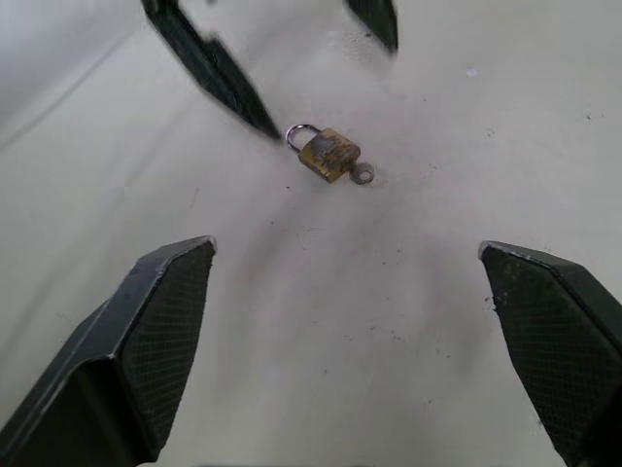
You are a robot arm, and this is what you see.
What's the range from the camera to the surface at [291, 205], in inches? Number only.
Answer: 7
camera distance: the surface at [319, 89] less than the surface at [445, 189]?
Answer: nope
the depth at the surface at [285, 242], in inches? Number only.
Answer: 7
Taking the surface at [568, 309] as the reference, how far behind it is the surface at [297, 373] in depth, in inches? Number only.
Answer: 3
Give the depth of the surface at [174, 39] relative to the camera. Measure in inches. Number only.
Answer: 6
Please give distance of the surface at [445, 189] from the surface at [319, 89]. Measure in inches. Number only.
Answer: 4
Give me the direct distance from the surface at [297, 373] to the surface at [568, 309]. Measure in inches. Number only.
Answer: 4
